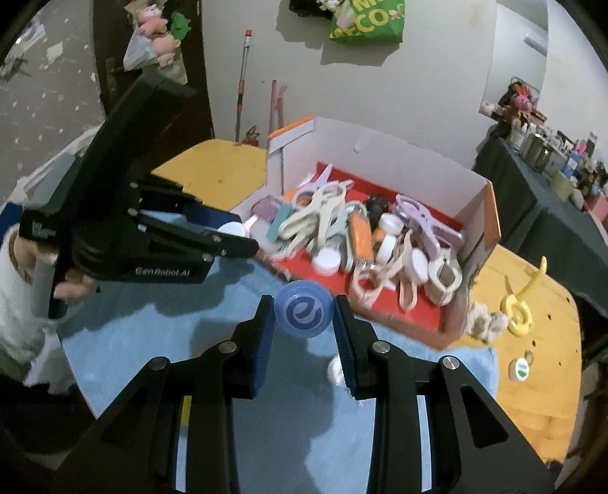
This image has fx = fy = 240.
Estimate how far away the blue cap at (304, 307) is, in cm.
12.6
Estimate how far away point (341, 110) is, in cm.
111.1
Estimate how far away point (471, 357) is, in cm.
17.0
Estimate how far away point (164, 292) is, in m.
0.237
